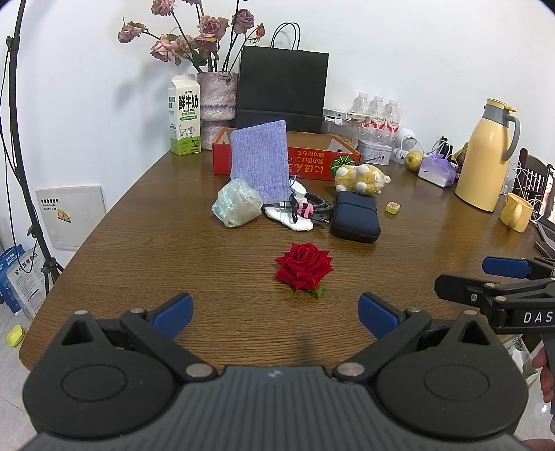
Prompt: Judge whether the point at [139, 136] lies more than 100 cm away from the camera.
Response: no

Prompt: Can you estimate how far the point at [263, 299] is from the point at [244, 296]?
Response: 2.0 cm

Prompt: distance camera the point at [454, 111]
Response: 80.2 cm

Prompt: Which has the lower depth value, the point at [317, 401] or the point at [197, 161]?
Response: the point at [317, 401]

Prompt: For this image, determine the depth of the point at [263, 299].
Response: 25.0 cm

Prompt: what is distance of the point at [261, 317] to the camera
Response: 23.0 cm

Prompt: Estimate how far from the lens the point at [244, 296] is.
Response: 25.2 cm

